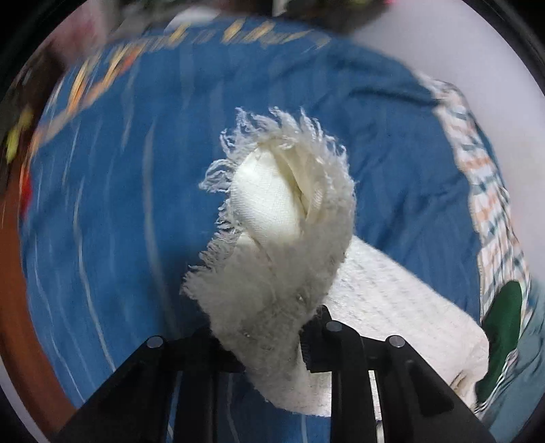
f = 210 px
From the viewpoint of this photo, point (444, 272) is 0.229 m away.
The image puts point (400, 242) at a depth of 0.203 m.
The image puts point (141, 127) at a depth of 0.146 m.
